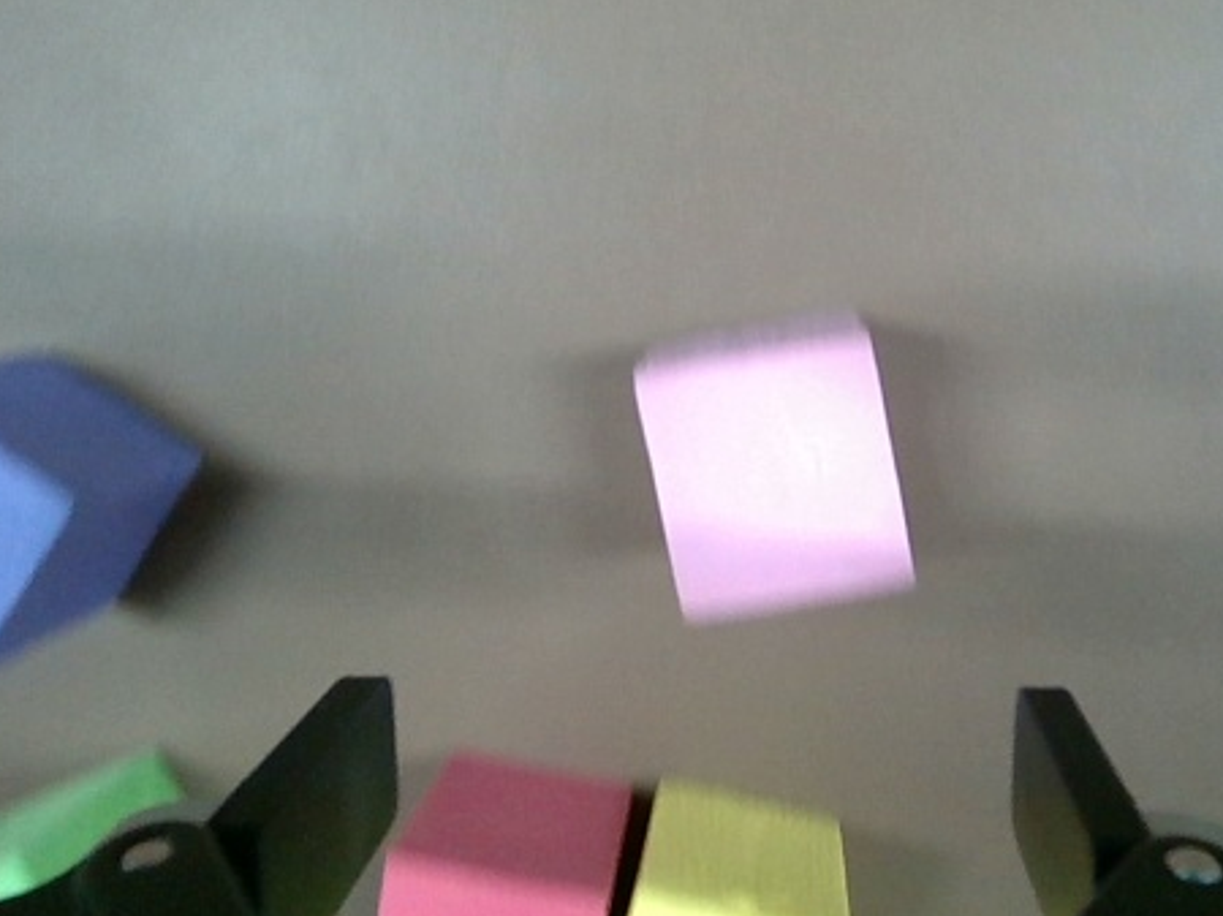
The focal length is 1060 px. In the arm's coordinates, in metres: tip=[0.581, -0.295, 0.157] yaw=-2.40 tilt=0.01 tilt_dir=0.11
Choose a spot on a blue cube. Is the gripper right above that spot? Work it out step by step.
Blue cube: pixel (36, 482)
Spot straight below the gripper: (734, 559)
Gap right in the picture ≈ -0.177 m
Gap up in the picture ≈ 0.023 m
Picture right, in the arm's axes = (cos(yaw), sin(yaw)) = (cos(-2.40), sin(-2.40)) = (-0.737, -0.675)
Picture up, in the arm's axes = (-sin(yaw), cos(yaw)) = (0.675, -0.737)
Move = gap right * picture right + gap up * picture up = -0.177 * (-0.737, -0.675) + 0.023 * (0.675, -0.737) = (0.146, 0.103) m
Target = tip + move = (0.581, -0.295) + (0.146, 0.103) = (0.727, -0.192) m
Length of the move = sqrt(0.146^2 + 0.103^2) = 0.179 m
Lined up (within 0.02 m)? 0.179 >= 0.02, so no
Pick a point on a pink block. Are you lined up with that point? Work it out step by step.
Pink block: pixel (501, 868)
Spot straight below the gripper: (734, 559)
Gap right in the picture ≈ -0.066 m
Gap up in the picture ≈ -0.087 m
Picture right, in the arm's axes = (cos(yaw), sin(yaw)) = (cos(-2.40), sin(-2.40)) = (-0.737, -0.675)
Picture up, in the arm's axes = (-sin(yaw), cos(yaw)) = (0.675, -0.737)
Move = gap right * picture right + gap up * picture up = -0.066 * (-0.737, -0.675) + (-0.087) * (0.675, -0.737) = (-0.010, 0.109) m
Target = tip + move = (0.581, -0.295) + (-0.010, 0.109) = (0.571, -0.186) m
Length of the move = sqrt((-0.010)^2 + 0.109^2) = 0.109 m
Lined up (within 0.02 m)? 0.109 >= 0.02, so no
